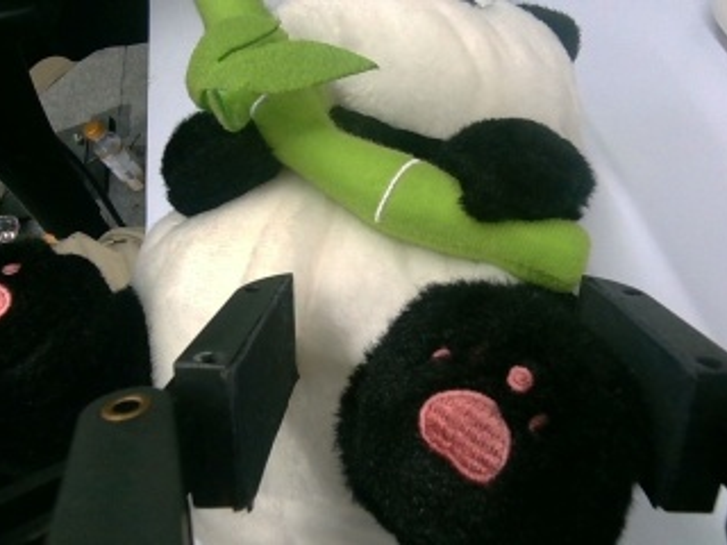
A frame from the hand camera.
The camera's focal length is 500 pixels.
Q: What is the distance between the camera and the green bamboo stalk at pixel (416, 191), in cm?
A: ~12 cm.
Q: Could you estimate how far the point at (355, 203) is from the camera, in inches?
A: ~5 in.
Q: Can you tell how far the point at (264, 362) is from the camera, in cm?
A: ~8 cm.
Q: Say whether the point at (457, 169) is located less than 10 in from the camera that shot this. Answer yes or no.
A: Yes.
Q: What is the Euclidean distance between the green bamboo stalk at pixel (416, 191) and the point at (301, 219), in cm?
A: ~3 cm.
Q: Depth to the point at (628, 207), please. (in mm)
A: ~220 mm.
